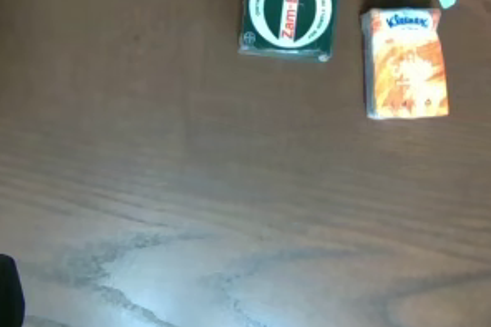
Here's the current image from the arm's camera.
If the wrist turned the camera toward the orange pack, would it be turning left or right? -> right
Right or left: which direction should I push the orange pack to widen its gap from the photo's centre line? -> right
